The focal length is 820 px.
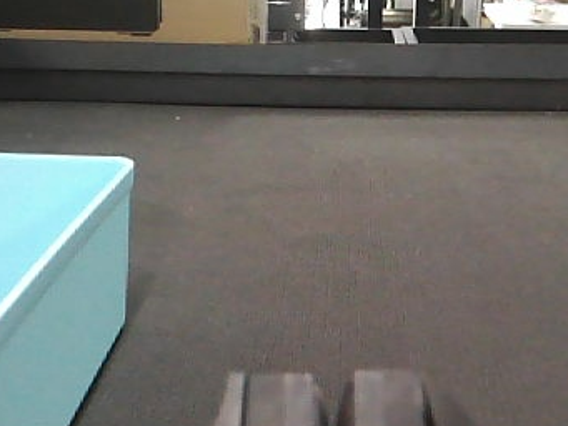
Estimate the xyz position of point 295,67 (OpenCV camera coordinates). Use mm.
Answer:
(14, -175, 989)

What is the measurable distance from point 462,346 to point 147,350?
17.5 cm

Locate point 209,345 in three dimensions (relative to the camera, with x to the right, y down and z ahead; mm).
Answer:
(-42, 75, 469)

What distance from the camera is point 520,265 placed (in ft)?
1.837

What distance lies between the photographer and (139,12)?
102.0 centimetres

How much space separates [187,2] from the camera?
1.013 meters

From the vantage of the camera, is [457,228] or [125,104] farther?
[125,104]

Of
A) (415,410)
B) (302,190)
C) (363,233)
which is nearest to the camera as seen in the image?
(415,410)

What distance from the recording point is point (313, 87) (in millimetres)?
998

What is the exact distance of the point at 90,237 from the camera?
0.396 meters

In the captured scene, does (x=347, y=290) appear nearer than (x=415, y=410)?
No

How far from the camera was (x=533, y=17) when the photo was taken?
2.096 metres

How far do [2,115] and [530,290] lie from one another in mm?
689

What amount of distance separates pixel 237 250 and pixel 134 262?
73mm

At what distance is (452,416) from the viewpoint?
10.1 centimetres

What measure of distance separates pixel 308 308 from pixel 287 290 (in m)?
0.031

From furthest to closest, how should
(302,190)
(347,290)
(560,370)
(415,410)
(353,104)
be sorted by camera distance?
(353,104), (302,190), (347,290), (560,370), (415,410)

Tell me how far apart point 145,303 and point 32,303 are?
0.201 meters

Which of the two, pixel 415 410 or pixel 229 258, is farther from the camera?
pixel 229 258

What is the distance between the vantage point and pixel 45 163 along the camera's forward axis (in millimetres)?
477

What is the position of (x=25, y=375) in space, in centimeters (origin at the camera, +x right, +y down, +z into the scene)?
(-9.8, 6.2, 32.2)

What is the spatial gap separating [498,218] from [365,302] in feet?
0.608

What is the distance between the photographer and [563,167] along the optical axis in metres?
0.766
